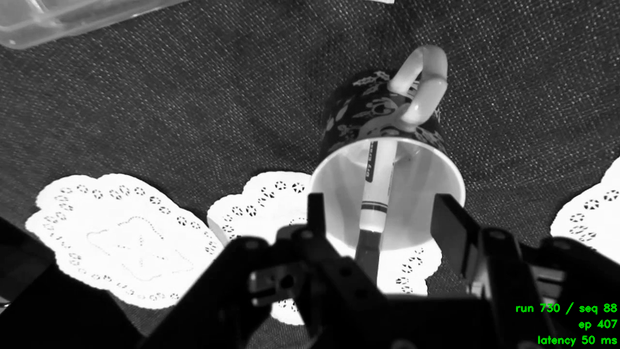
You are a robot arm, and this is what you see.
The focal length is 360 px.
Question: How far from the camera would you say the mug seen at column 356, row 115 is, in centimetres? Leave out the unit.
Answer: 21.1

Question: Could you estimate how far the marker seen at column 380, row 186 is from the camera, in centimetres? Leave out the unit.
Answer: 22.4

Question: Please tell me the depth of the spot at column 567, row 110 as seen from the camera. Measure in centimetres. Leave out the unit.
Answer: 25.6

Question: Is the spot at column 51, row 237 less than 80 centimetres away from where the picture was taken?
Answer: yes

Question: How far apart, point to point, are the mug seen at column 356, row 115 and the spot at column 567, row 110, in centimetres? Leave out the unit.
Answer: 16.4

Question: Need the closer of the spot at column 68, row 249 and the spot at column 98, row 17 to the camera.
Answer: spot at column 98, row 17

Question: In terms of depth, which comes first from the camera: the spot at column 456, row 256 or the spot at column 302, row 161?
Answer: spot at column 456, row 256

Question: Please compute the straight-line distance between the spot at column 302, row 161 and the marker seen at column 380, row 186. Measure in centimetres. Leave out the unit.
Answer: 10.0

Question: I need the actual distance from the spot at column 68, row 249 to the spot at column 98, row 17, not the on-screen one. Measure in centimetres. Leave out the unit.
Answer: 33.2

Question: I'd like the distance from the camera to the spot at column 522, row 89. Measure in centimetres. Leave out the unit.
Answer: 25.0

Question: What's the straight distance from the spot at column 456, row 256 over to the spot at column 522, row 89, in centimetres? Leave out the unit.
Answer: 17.1

